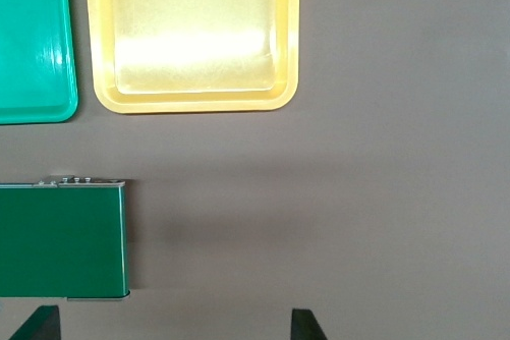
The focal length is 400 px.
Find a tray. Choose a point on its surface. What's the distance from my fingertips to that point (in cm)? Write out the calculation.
Where the fingertips would meet: pixel (179, 318), depth: about 16.4 cm
Tray: pixel (194, 7), depth: about 51.5 cm
Forward = object depth - fingertip depth = 51.5 - 16.4 = 35.1 cm
Right of the fingertips: about -0.3 cm
Down from the fingertips: about -27.9 cm
Total distance = sqrt(forward^2 + right^2 + down^2) = sqrt(35.1^2 + (-0.3)^2 + (-27.9)^2) = 44.8 cm
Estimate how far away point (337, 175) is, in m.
0.556
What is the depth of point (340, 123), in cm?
54.2
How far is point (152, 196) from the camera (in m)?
0.563
